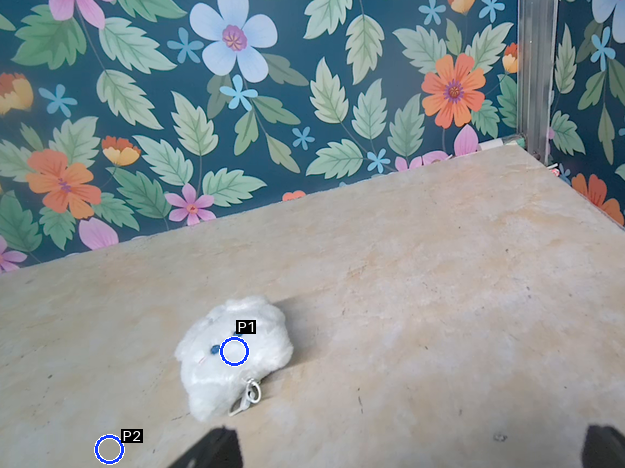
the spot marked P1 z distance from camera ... 9.8 inches
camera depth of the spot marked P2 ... 10.6 inches
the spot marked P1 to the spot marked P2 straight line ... 4.0 inches
